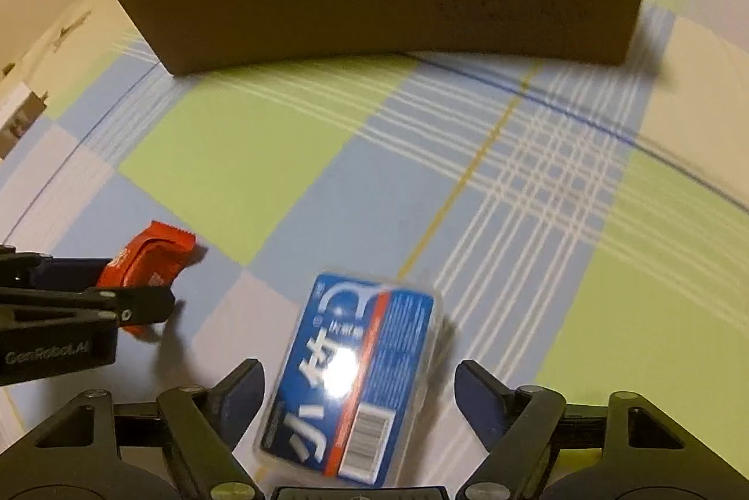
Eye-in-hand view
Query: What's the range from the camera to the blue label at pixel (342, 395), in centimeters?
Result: I'd say 14.1 centimeters.
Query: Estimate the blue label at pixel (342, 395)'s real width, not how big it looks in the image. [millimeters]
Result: Around 45 millimeters across.
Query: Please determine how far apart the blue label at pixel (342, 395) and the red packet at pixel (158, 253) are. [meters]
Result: roughly 0.132 meters
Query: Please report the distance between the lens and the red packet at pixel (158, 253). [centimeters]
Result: Looks like 21.2 centimeters.
